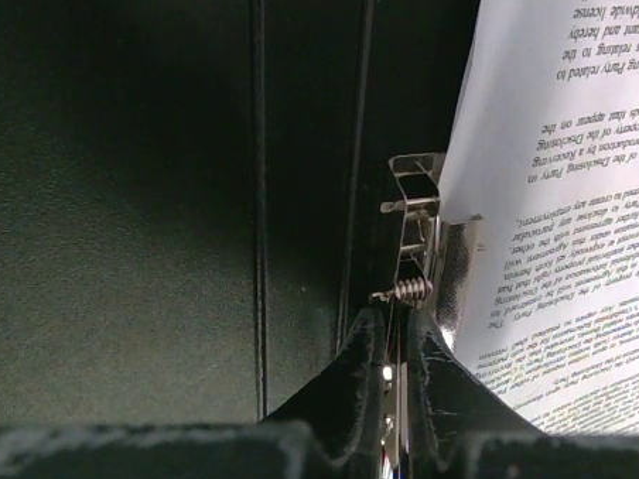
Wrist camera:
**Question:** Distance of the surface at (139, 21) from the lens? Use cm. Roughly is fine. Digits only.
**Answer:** 9

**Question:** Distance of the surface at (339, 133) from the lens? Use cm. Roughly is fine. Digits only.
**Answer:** 11

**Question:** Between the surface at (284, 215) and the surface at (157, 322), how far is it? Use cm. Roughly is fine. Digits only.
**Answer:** 3

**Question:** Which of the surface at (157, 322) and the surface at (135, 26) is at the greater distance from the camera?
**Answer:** surface at (157, 322)

